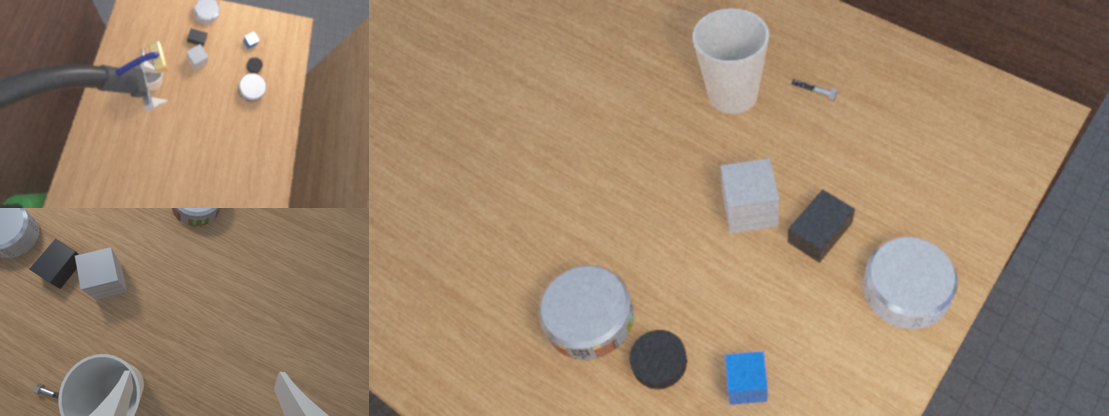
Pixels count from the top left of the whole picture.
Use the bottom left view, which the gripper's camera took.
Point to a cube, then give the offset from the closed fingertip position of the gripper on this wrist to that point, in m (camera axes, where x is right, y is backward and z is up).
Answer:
(100, 273), offset (-0.124, -0.173, 0.088)

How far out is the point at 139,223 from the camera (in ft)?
1.194

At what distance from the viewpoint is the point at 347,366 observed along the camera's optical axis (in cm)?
31.6

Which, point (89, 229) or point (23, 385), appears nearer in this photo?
point (23, 385)

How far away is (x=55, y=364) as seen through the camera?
31.2cm

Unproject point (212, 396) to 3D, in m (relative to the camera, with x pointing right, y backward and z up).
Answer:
(0.040, -0.304, -0.120)

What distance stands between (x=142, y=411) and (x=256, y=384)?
0.546 ft

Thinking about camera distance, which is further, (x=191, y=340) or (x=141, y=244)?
(x=141, y=244)

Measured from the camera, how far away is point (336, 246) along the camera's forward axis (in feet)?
1.179

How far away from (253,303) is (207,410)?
0.565 feet

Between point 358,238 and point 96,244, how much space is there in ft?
1.443

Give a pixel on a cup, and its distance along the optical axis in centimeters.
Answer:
(96, 385), 27.9 centimeters

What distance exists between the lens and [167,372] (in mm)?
311

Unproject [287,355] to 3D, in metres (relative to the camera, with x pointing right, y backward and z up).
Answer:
(0.153, -0.319, -0.064)

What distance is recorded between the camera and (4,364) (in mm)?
311

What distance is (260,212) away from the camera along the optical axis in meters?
0.372

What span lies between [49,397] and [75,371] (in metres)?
0.122

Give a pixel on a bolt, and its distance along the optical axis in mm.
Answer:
(46, 391), 294 mm

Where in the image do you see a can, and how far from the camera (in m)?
(16, 232), 0.319 m

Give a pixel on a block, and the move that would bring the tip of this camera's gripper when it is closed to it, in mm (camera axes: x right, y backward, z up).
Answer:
(55,264), offset (-199, -198, 106)

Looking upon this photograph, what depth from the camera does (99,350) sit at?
31.7 centimetres

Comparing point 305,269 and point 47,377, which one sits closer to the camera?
point 47,377
